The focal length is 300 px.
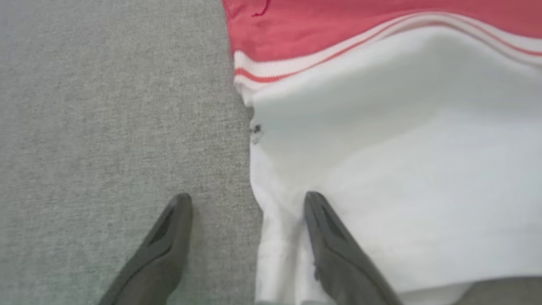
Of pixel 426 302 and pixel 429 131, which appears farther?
pixel 429 131

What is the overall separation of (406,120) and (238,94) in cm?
6.2

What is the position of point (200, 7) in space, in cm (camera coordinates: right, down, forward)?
(-3.7, -7.5, 16.1)

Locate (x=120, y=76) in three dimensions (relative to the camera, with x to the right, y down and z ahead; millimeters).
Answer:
(-68, -34, 135)

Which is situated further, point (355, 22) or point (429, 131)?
point (355, 22)

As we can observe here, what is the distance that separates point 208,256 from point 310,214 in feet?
0.11

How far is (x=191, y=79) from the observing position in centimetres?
13.0

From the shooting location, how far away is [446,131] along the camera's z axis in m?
0.10

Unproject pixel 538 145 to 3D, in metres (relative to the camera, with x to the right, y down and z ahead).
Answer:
(0.082, -0.002, 0.097)

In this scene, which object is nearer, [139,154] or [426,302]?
[426,302]

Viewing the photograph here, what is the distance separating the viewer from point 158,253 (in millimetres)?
73

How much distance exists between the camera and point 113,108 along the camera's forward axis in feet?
0.41

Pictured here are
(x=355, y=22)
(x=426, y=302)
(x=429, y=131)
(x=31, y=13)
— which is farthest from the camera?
(x=31, y=13)

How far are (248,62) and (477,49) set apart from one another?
0.08 meters

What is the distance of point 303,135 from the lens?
107mm

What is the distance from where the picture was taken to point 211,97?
0.402 ft

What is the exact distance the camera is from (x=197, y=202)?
0.10 meters

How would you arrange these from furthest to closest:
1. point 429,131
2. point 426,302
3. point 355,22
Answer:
point 355,22, point 429,131, point 426,302

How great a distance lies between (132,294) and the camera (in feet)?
0.21

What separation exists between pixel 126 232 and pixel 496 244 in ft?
0.36

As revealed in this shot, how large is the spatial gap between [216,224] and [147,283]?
0.03m

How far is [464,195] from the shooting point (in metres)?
0.09

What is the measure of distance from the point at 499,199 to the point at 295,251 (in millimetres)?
61
